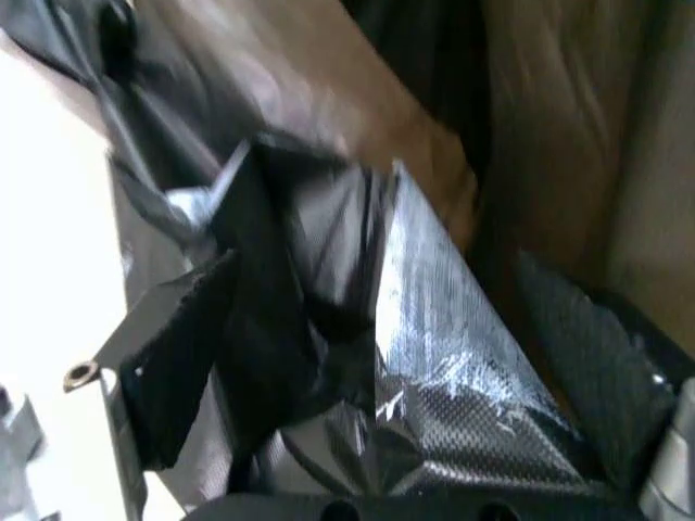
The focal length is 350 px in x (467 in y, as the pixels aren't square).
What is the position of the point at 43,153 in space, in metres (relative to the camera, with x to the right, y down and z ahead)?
(-0.167, -0.045, 0.193)

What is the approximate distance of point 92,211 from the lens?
0.206m

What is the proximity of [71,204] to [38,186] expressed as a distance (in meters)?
0.015

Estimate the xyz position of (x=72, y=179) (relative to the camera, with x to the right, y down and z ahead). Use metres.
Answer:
(-0.158, -0.036, 0.200)

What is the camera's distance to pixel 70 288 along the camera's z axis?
194 millimetres

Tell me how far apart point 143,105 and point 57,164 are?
0.200 feet

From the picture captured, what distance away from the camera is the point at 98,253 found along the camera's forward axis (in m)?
0.206

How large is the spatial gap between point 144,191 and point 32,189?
0.067 metres

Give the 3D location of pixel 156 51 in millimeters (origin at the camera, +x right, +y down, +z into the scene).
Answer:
(-99, -82, 182)

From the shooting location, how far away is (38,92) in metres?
0.193

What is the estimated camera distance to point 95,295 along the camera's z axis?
20.2cm

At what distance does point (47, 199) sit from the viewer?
0.627 ft

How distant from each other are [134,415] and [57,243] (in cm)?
16.7

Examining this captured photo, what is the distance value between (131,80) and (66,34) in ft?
0.113

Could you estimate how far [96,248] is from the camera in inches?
8.07

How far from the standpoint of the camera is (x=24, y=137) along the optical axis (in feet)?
0.614

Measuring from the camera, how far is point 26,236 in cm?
18.3

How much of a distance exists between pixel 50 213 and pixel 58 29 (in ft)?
0.234
